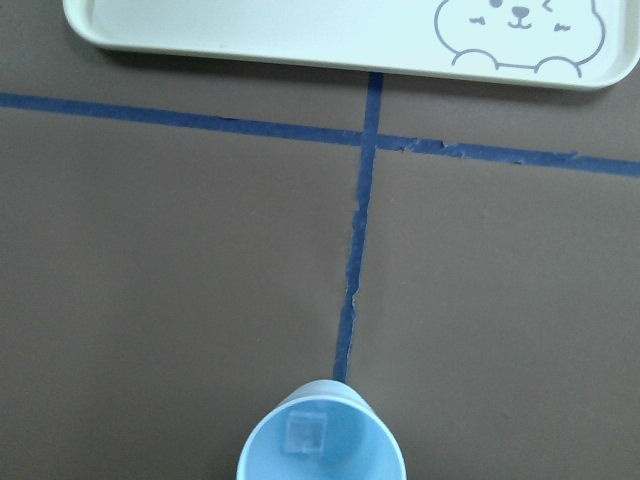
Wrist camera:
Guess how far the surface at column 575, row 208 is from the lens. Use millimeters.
The surface at column 575, row 208 sits about 297 millimetres away.
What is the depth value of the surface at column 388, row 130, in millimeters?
Close to 304 millimetres.
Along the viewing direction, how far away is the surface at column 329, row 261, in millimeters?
Maybe 298 millimetres.
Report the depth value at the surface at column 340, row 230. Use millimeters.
It's 300 millimetres away.
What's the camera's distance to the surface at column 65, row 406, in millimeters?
Close to 295 millimetres.
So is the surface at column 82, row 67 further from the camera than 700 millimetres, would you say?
no
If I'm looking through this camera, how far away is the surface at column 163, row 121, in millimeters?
308 millimetres from the camera.
